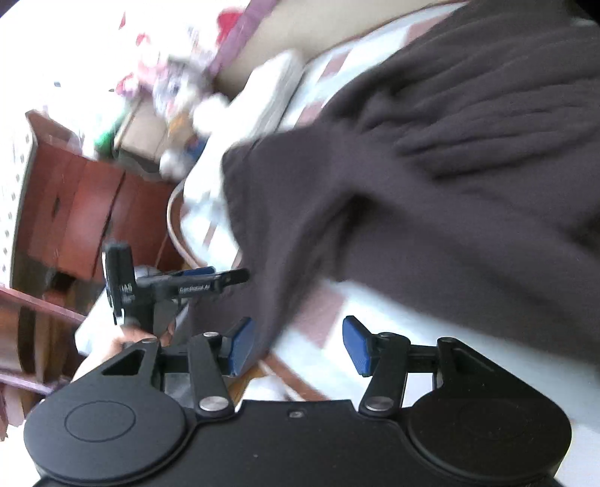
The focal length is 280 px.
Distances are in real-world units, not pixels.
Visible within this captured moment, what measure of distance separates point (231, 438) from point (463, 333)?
0.153m

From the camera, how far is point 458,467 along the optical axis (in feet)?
0.114

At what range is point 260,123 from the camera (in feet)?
1.561

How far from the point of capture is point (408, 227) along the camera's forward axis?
19.0 centimetres

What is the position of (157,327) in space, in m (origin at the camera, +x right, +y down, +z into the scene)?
(-0.158, 0.071, 0.286)

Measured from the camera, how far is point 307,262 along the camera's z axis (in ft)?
0.846

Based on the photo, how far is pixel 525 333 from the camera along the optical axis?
114 mm

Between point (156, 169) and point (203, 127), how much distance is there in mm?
337

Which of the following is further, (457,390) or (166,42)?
(166,42)

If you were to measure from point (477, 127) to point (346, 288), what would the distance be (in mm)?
169

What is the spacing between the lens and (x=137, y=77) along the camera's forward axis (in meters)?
0.694

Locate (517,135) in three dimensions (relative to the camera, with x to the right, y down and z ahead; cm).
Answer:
(14.0, -8.2, 12.5)

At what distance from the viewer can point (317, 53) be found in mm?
492

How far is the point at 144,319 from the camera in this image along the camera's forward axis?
0.282 meters

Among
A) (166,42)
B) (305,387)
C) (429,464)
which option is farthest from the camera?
(166,42)

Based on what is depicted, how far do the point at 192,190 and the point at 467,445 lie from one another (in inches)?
25.44

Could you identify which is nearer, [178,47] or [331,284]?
[331,284]

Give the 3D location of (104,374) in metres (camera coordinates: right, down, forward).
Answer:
(-0.057, 0.032, 0.064)

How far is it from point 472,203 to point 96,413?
0.654ft

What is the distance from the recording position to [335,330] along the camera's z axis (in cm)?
23.8

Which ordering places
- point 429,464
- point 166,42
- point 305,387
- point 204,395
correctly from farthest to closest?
point 166,42 → point 305,387 → point 204,395 → point 429,464

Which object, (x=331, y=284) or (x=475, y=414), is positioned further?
(x=331, y=284)

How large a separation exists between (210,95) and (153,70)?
22.6 centimetres
